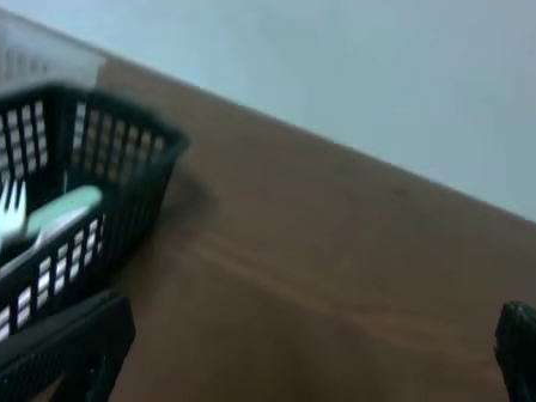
**Give a pixel on the black basket, and its distance along the optical axis in centimetres.**
<113, 151>, 33.3 centimeters

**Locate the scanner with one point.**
No scanner in view

